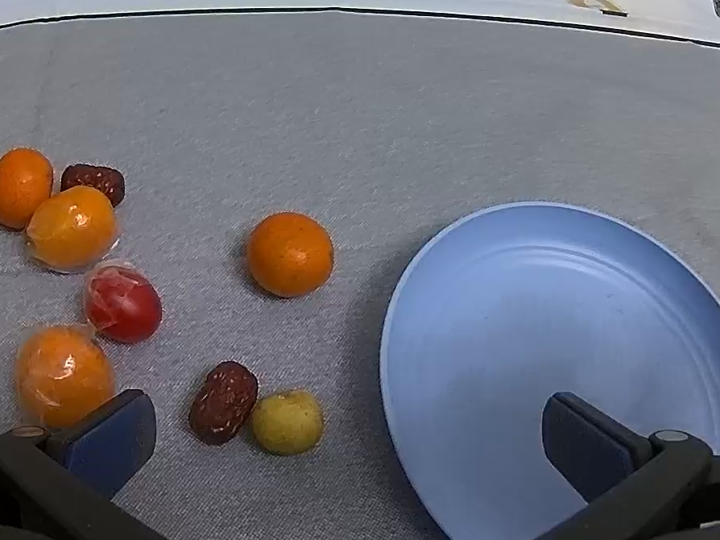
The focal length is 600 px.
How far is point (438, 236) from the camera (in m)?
0.271
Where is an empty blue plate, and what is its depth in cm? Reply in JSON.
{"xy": [573, 295], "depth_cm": 29.5}
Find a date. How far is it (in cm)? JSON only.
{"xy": [224, 401], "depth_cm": 22.1}
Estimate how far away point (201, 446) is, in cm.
22.3
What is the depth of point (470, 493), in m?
0.224
